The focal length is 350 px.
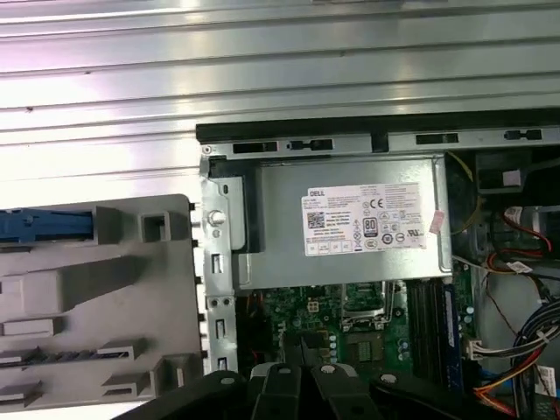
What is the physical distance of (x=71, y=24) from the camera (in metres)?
0.385

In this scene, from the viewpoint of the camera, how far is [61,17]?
15.16 inches

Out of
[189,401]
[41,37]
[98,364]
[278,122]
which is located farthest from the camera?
[41,37]

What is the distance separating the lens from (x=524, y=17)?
394 mm

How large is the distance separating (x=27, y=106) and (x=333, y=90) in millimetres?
340

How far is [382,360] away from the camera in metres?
0.355

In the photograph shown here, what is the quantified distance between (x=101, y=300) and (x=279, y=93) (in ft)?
0.967

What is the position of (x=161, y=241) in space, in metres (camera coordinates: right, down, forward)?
(-0.124, 0.030, 0.370)

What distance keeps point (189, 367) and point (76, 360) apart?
4.33 inches

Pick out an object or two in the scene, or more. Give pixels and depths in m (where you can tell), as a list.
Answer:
- fixture [97, 298]
- slatted metal table [263, 61]: 0.386 m
- box [341, 220]: 0.219 m

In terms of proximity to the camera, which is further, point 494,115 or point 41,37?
point 41,37

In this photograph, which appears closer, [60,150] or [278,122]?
[278,122]

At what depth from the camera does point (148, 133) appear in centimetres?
38.1

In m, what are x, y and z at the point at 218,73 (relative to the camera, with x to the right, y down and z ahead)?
(-0.066, -0.156, 0.385)

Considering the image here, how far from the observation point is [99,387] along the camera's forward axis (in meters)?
0.361

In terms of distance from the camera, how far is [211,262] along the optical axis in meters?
0.204

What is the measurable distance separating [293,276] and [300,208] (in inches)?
1.67

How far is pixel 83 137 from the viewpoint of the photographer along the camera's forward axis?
0.380m
